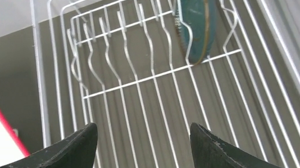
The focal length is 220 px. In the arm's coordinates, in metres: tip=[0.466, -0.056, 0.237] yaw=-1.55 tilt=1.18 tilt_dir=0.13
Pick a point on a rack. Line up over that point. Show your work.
Rack: at (138, 90)
Where the gripper would land: (177, 149)
Error right in the picture ≈ -0.063 m
Error up in the picture ≈ 0.097 m
Picture right, in the arm's axes = (cos(yaw), sin(yaw)) = (cos(-1.55), sin(-1.55)) = (0.021, -1.000)
Picture up, in the arm's axes = (-sin(yaw), cos(yaw)) = (1.000, 0.021)
Move = error right × picture right + error up × picture up = -0.063 × (0.021, -1.000) + 0.097 × (1.000, 0.021) = (0.096, 0.065) m
Goal = tip + move = (0.466, -0.056) + (0.096, 0.065) = (0.562, 0.009) m
Distance to move = √(0.096² + 0.065²) = 0.116 m
Already lined up (within 0.02 m)? 0.116 ≥ 0.02, so no
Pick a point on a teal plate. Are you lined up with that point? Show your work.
Teal plate: at (195, 13)
Where the gripper would land: (177, 149)
Error right in the picture ≈ 0.040 m
Error up in the picture ≈ 0.184 m
Picture right, in the arm's axes = (cos(yaw), sin(yaw)) = (cos(-1.55), sin(-1.55)) = (0.021, -1.000)
Picture up, in the arm's axes = (-sin(yaw), cos(yaw)) = (1.000, 0.021)
Move = error right × picture right + error up × picture up = 0.040 × (0.021, -1.000) + 0.184 × (1.000, 0.021) = (0.185, -0.036) m
Goal = tip + move = (0.466, -0.056) + (0.185, -0.036) = (0.651, -0.092) m
Distance to move = √(0.185² + (-0.036)²) = 0.188 m
Lined up (within 0.02 m)? 0.188 ≥ 0.02, so no
